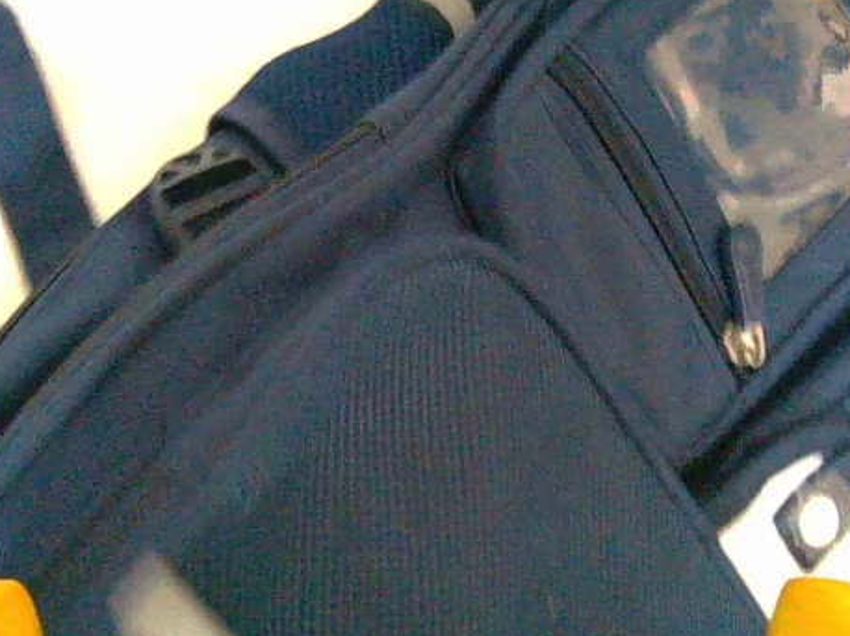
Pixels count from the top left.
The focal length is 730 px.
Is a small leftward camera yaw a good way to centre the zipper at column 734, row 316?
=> No.
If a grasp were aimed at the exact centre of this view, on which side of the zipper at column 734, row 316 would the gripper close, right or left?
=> Left.
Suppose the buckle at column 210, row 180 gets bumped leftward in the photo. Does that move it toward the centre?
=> No.
